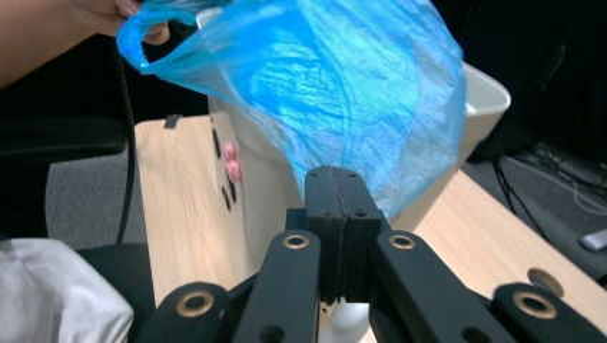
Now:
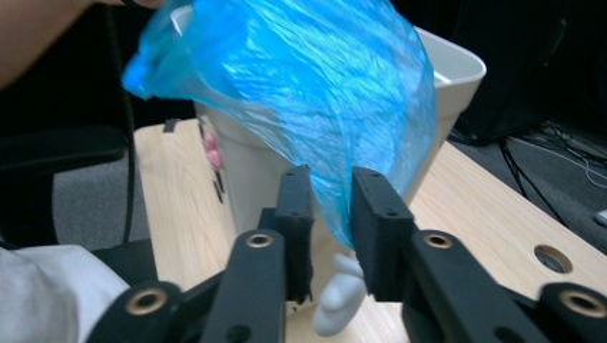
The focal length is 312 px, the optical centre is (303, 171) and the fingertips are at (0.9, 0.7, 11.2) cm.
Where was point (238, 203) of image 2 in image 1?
[253, 215]
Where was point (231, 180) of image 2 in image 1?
[249, 193]
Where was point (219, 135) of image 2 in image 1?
[241, 146]
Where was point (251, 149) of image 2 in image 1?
[271, 164]
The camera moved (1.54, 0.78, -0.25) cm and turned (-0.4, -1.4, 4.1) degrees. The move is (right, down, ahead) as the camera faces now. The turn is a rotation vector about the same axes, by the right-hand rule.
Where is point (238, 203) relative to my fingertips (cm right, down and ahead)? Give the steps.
Match in image 1: (253, 215)
Lens distortion: small
With the camera's turn undone = (253, 215) rotated by (0.4, 1.4, -4.1) degrees = (264, 216)
Parallax in x = 264 - 238 = 26 px
Pixels from centre = 264 - 303 = -39 px
Depth = (focal length * move right - pixels from centre * move ahead) / parallax = (312 * 1.54 - (-39) * (-0.25)) / 26 = (480.48 - 9.75) / 26 = 470.73 / 26 = 18.1 cm
Right of the camera = (x - centre x) * depth / focal length = (238 - 303) * 18.1 / 312 = -3.8 cm
Down from the camera = (y - centre y) * depth / focal length = (203 - 171) * 18.1 / 312 = 1.9 cm
From the fingertips = (right, down, depth) - fingertips = (-3.8, 1.9, 18.1) - (0.9, 0.7, 11.2) = (-4.7, 1.2, 6.9) cm
If I closed now, would that point be between the fingertips? no
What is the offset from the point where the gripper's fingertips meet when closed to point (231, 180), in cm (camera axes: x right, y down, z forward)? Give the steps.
Match in image 1: (249, 193)
Lens distortion: small
With the camera's turn undone = (249, 193) rotated by (0.4, 1.4, -4.1) degrees = (258, 194)
Parallax in x = 258 - 231 = 27 px
Pixels from centre = 258 - 303 = -45 px
Depth = (focal length * move right - pixels from centre * move ahead) / parallax = (312 * 1.54 - (-45) * (-0.25)) / 27 = (480.48 - 11.25) / 27 = 469.23 / 27 = 17.4 cm
Right of the camera = (x - centre x) * depth / focal length = (231 - 303) * 17.4 / 312 = -4.0 cm
Down from the camera = (y - centre y) * depth / focal length = (180 - 171) * 17.4 / 312 = 0.5 cm
From the fingertips = (right, down, depth) - fingertips = (-4.0, 0.5, 17.4) - (0.9, 0.7, 11.2) = (-4.9, -0.2, 6.2) cm
If I closed now, would that point be between the fingertips? no
